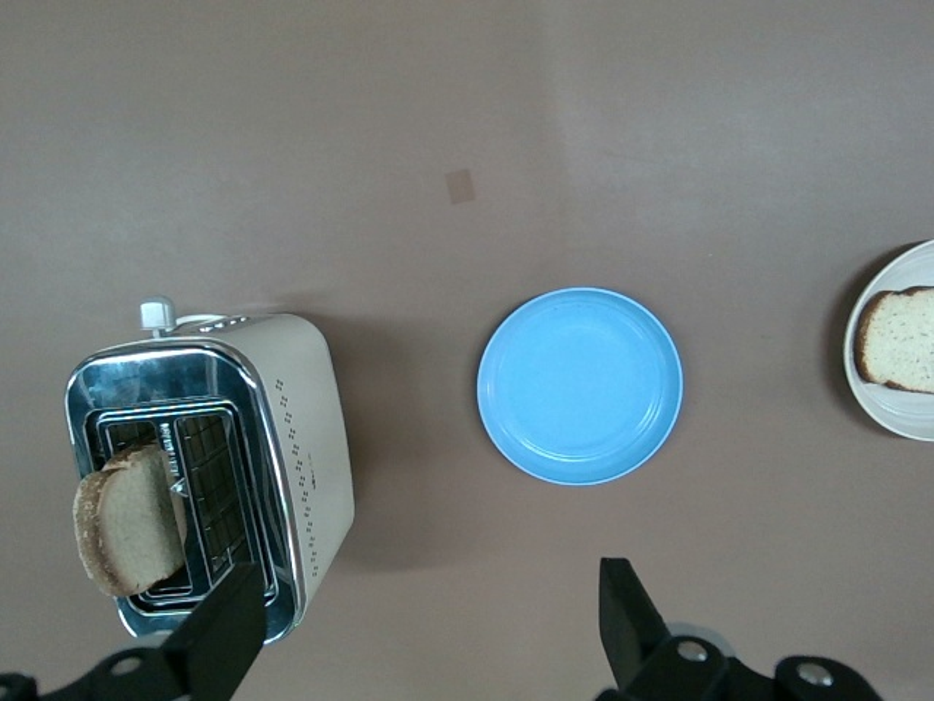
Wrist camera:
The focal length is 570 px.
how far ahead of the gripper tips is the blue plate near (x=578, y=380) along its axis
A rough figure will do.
40 cm
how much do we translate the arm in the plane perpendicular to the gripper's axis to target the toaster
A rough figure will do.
left 16 cm, up 2 cm
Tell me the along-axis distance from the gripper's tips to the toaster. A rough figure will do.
24 cm
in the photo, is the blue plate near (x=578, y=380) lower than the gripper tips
no
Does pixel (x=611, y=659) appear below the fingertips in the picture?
yes
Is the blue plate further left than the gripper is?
no
